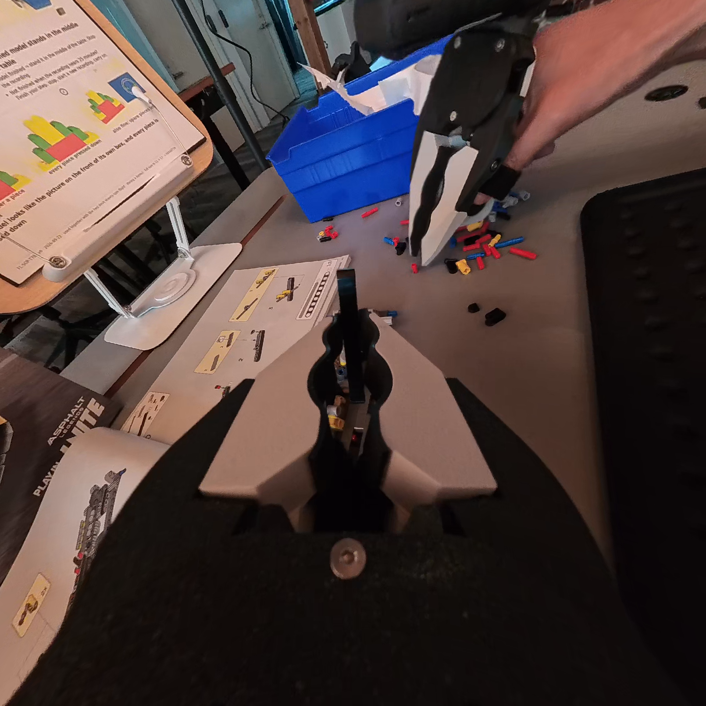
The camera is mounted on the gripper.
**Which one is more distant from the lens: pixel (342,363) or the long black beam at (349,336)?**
pixel (342,363)

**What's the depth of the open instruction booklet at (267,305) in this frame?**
14.1 inches

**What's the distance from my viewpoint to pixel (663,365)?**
6.2 inches

